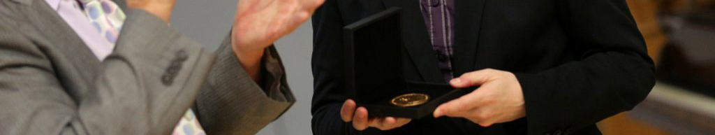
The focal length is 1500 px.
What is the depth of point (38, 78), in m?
1.582
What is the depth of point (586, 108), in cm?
206.5
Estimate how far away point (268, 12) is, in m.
1.770
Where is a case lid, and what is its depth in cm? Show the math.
Location: (374, 55)
Edge pixels: (364, 100), (382, 10)
Size in the image = √((382 − 364)² + (100 − 10)²) = 92 px
Actual size ≈ 12.0 cm
Depth = focal length × actual size ÷ size in the image = 1500 × 12.0 ÷ 92 = 195.7 cm
